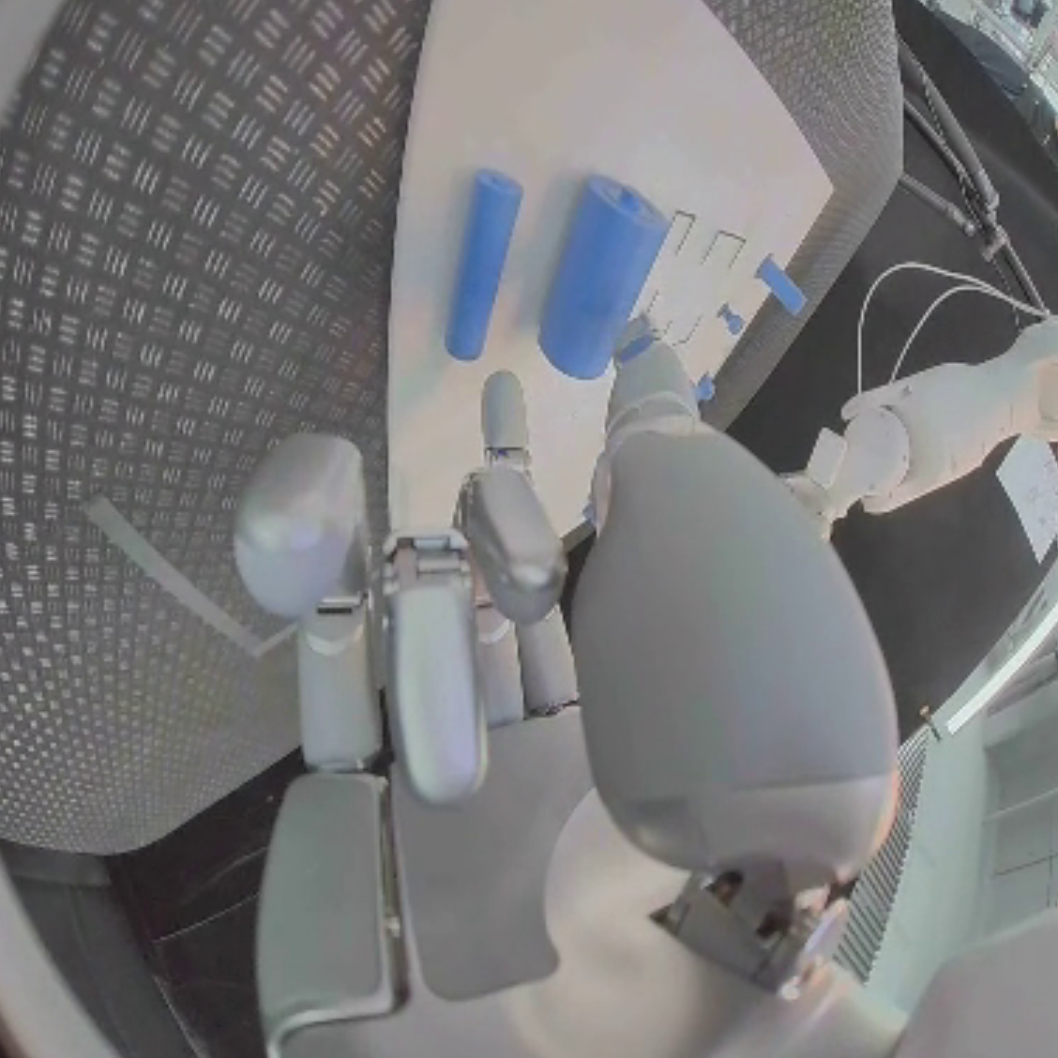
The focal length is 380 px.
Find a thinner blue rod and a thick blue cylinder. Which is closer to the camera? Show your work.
Thinner blue rod: at (482, 263), depth ≈ 10.2 cm
Thick blue cylinder: at (600, 279), depth ≈ 12.9 cm
Comparison: 10.2 < 12.9
Answer: thinner blue rod
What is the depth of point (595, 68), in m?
0.091
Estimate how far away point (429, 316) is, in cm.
11.9
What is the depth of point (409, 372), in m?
0.129
